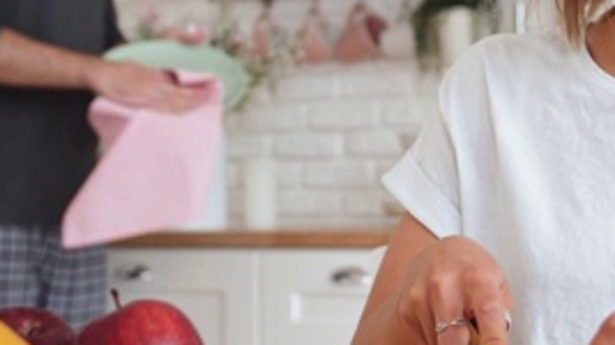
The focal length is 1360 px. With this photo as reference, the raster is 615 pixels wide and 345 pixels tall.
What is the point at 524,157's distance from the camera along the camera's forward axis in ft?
4.69

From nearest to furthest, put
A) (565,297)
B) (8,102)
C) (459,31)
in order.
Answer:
(565,297) < (8,102) < (459,31)

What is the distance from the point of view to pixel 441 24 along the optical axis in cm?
332

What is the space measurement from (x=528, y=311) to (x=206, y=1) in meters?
2.62

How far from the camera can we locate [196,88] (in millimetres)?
2736

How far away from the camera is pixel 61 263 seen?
2728 mm

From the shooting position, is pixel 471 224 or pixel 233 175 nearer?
pixel 471 224

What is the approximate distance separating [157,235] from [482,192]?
5.87 feet

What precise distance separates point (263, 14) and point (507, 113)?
2324mm

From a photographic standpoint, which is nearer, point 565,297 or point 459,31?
point 565,297

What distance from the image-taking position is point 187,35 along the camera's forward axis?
10.3 feet

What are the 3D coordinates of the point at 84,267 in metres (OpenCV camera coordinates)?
(-0.44, 0.19, 2.78)

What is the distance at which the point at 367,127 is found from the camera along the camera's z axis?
356cm

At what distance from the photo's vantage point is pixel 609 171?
1.37 m

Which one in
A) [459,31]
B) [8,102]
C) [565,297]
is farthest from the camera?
[459,31]

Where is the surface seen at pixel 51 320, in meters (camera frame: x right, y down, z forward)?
(-0.16, 0.09, 0.89)

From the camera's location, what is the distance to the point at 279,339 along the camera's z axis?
118 inches

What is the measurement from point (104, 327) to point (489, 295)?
1.00 ft

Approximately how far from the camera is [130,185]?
2.70 metres

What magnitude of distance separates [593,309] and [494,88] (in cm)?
29

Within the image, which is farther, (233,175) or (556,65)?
(233,175)

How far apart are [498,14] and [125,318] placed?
8.63 ft

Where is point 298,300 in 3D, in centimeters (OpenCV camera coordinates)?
(-2, 28, 299)
